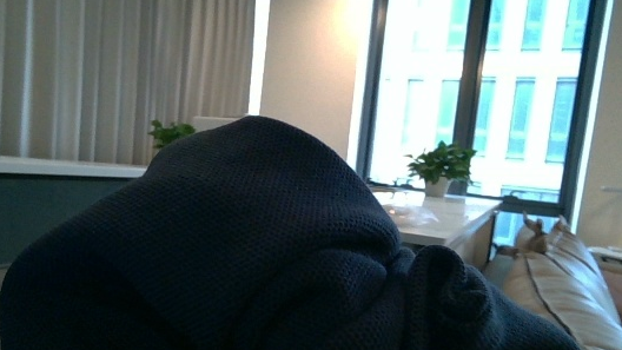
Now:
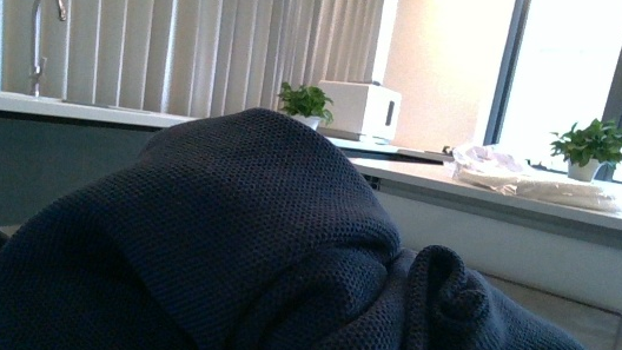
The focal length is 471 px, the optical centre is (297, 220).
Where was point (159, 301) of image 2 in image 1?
on the gripper
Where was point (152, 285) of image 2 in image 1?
on the gripper
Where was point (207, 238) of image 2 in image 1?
moved
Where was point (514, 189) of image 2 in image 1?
hidden
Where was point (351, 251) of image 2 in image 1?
on the gripper
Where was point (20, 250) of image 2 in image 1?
on the gripper
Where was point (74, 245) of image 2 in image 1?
on the gripper
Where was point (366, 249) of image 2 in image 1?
on the gripper
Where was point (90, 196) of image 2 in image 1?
on the gripper
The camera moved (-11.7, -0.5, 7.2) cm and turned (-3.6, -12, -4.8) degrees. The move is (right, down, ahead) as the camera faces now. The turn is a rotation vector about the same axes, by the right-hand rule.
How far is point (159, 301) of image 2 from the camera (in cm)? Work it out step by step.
Match in image 1: it moves with the camera, so can't triangulate
Depth by eye ≈ 8.2 cm
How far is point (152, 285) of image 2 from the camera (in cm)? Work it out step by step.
Match in image 1: it moves with the camera, so can't triangulate
Depth by eye ≈ 8.2 cm
